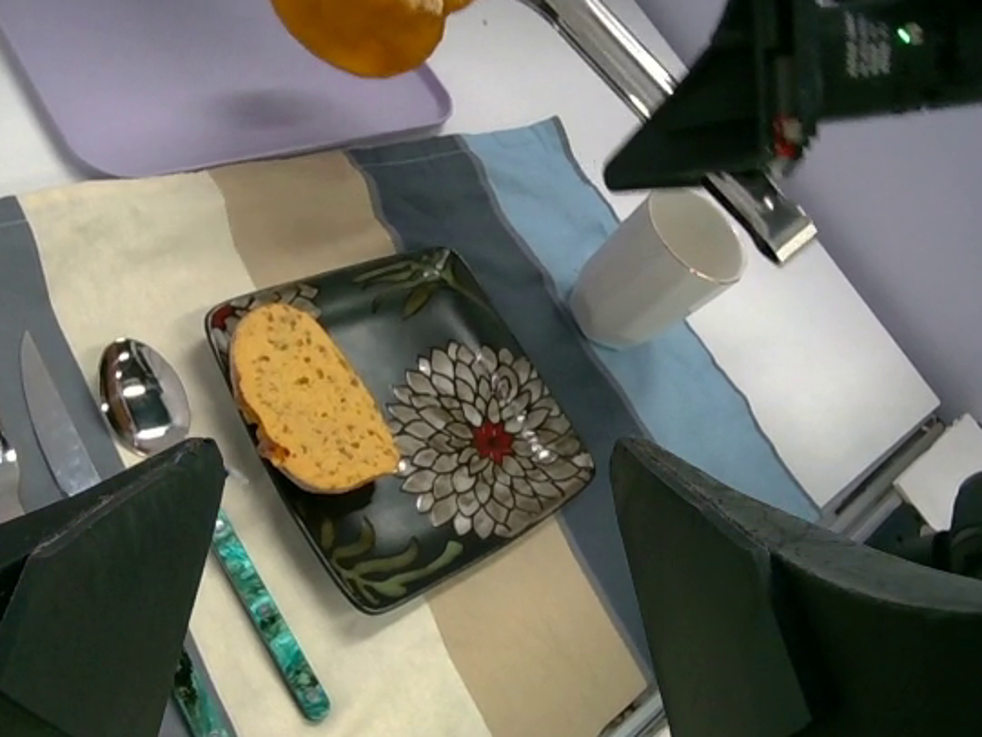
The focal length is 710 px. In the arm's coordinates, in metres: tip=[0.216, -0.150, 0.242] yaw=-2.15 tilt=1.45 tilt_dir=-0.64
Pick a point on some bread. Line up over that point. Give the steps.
Bread: at (324, 434)
Going straight down, the gripper lands at: (225, 643)
Gap right in the image: about 0.029 m
Gap up in the image: about 0.099 m
Image right, in the arm's axes = (cos(yaw), sin(yaw)) = (cos(-2.15), sin(-2.15)) = (-0.547, -0.837)
Image up, in the arm's axes = (-sin(yaw), cos(yaw)) = (0.837, -0.547)
Move = gap right * image right + gap up * image up = 0.029 * (-0.547, -0.837) + 0.099 * (0.837, -0.547) = (0.067, -0.078) m
Target = tip + move = (0.216, -0.150) + (0.067, -0.078) = (0.283, -0.228) m
Distance to move = sqrt(0.067^2 + (-0.078)^2) = 0.103 m
Lined up before moving (within 0.02 m)? 0.103 >= 0.02, so no
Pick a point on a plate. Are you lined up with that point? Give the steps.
Plate: at (494, 454)
Going straight down, the gripper lands at: (225, 643)
Gap right in the image: about 0.146 m
Gap up in the image: about 0.123 m
Image right, in the arm's axes = (cos(yaw), sin(yaw)) = (cos(-2.15), sin(-2.15)) = (-0.547, -0.837)
Image up, in the arm's axes = (-sin(yaw), cos(yaw)) = (0.837, -0.547)
Move = gap right * image right + gap up * image up = 0.146 * (-0.547, -0.837) + 0.123 * (0.837, -0.547) = (0.023, -0.189) m
Target = tip + move = (0.216, -0.150) + (0.023, -0.189) = (0.239, -0.339) m
Distance to move = sqrt(0.023^2 + (-0.189)^2) = 0.190 m
Lined up (within 0.02 m)? 0.190 >= 0.02, so no
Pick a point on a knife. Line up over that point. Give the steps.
Knife: at (75, 472)
Going straight down, the gripper lands at: (225, 643)
Gap right in the image: about -0.082 m
Gap up in the image: about 0.073 m
Image right, in the arm's axes = (cos(yaw), sin(yaw)) = (cos(-2.15), sin(-2.15)) = (-0.547, -0.837)
Image up, in the arm's axes = (-sin(yaw), cos(yaw)) = (0.837, -0.547)
Move = gap right * image right + gap up * image up = -0.082 * (-0.547, -0.837) + 0.073 * (0.837, -0.547) = (0.106, 0.029) m
Target = tip + move = (0.216, -0.150) + (0.106, 0.029) = (0.322, -0.121) m
Distance to move = sqrt(0.106^2 + 0.029^2) = 0.110 m
Lined up before moving (within 0.02 m)? 0.110 >= 0.02, so no
